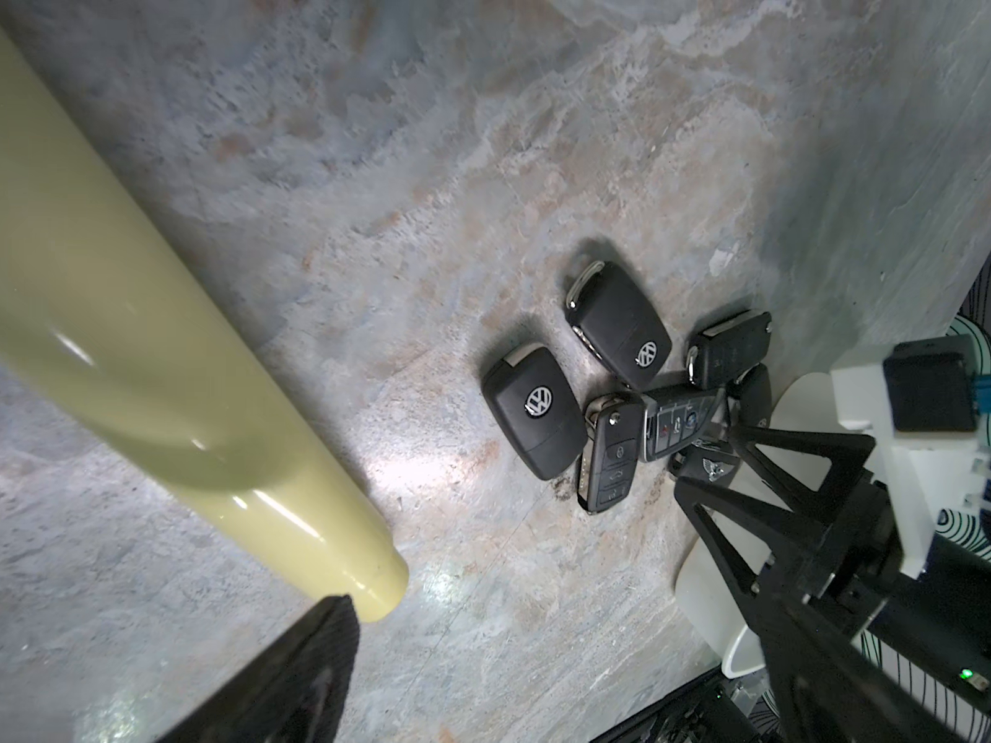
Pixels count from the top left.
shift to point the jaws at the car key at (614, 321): 1.0 in to the right, 1.0 in up.
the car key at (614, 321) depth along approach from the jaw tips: 4.3 in.
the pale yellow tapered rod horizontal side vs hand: Left.
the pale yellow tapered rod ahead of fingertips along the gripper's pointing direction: 0.5 in.
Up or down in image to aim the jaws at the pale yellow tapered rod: Up.
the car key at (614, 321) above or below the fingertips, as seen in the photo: Above.
